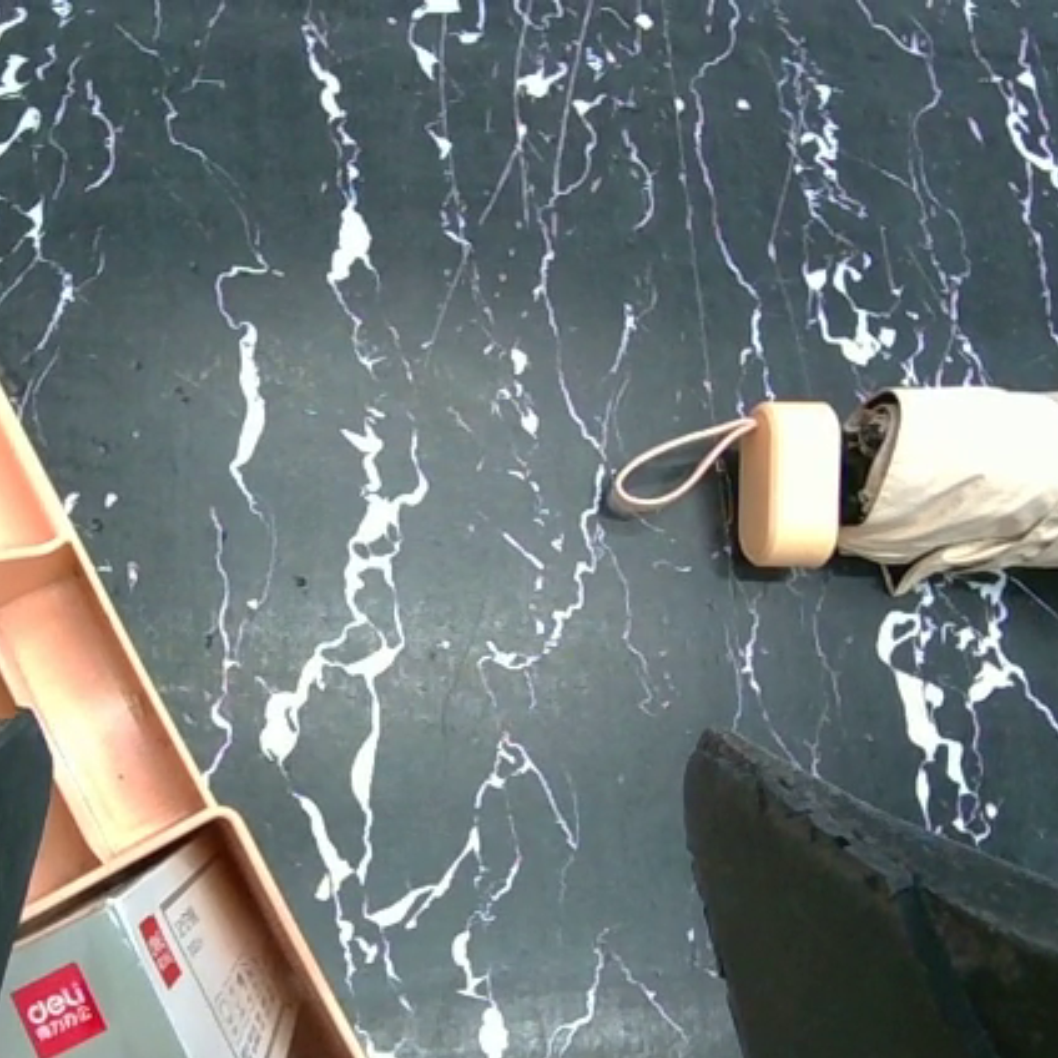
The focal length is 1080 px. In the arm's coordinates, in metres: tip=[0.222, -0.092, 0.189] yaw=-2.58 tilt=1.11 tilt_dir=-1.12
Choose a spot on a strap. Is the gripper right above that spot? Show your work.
Strap: pixel (632, 505)
Spot straight below the gripper: (241, 796)
Offset right in the picture ≈ 0.124 m
Offset up in the picture ≈ 0.094 m
Picture right, in the arm's axes = (cos(yaw), sin(yaw)) = (cos(-2.58), sin(-2.58)) = (-0.846, -0.533)
Picture up, in the arm's axes = (-sin(yaw), cos(yaw)) = (0.533, -0.846)
Move = offset right · picture right + offset up · picture up = 0.124 · (-0.846, -0.533) + 0.094 · (0.533, -0.846) = (-0.055, -0.146) m
Target = tip + move = (0.222, -0.092) + (-0.055, -0.146) = (0.167, -0.238) m
Distance to move = √((-0.055)² + (-0.146)²) = 0.156 m
Lined up (within 0.02 m)? 0.156 ≥ 0.02, so no
